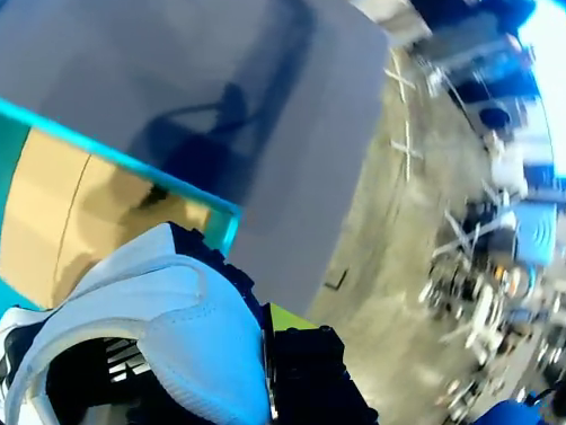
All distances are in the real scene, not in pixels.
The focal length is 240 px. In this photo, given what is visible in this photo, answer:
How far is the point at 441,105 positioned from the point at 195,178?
2.790 metres

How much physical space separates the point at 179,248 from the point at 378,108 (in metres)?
0.536

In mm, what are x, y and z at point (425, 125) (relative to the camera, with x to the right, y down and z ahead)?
(1358, -798, 1838)

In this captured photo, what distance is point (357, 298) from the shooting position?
155.8 cm

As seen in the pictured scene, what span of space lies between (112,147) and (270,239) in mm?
292

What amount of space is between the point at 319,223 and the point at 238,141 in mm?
202

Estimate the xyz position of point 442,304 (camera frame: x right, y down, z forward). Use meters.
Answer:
(1.941, 1.072, 2.222)

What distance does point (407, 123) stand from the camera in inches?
67.27

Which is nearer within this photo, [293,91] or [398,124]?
[293,91]

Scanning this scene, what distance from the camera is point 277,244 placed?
39.6cm

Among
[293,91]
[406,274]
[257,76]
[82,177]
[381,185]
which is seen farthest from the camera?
[406,274]

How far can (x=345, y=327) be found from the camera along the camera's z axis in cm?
153.7

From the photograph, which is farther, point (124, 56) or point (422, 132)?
point (422, 132)

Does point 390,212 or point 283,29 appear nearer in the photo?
point 283,29

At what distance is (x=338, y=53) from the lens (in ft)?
1.431

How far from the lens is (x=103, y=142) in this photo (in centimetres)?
26.9

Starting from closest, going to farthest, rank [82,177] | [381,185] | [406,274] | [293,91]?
[82,177] → [293,91] → [381,185] → [406,274]

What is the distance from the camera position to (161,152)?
0.310m

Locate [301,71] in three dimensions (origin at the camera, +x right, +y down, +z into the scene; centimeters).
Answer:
(4.3, -26.9, 39.9)

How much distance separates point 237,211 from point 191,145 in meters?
0.173

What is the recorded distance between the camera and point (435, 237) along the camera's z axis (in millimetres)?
1964

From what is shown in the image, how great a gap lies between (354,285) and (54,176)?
5.392 feet

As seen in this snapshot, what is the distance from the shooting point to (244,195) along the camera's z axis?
0.367 m
